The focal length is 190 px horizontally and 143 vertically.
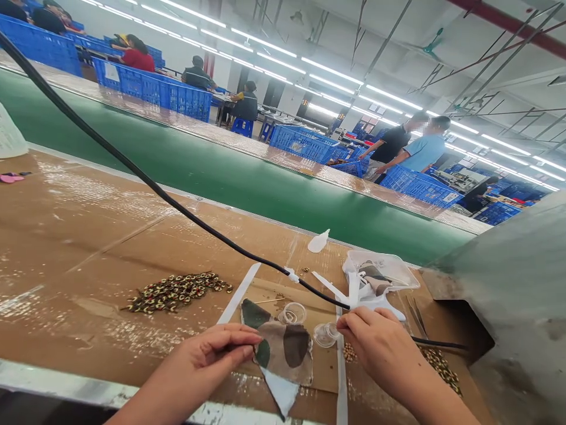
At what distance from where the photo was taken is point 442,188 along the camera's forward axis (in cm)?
132.6

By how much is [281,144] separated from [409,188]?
1.068 metres

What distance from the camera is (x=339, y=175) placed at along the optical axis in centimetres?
117.2

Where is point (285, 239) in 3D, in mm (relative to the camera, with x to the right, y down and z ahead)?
(8, 93, 485)

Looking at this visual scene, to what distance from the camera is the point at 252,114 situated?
10.466ft

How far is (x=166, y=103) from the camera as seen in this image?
54.90 inches

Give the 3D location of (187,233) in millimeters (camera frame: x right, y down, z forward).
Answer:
(-194, 56, 421)

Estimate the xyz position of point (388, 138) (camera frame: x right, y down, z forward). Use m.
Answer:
(1.322, -1.224, 2.185)

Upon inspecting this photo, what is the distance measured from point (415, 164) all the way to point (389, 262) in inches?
70.09

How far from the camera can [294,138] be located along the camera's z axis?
1304 mm

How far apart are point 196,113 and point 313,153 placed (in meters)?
1.121

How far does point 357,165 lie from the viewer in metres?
2.152

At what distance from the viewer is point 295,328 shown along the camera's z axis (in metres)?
0.283

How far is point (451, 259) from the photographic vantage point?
44.3cm

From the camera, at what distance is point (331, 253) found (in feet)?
1.588

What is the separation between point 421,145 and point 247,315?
216.3cm

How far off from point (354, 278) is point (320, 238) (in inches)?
5.29

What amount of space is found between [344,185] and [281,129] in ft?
2.296
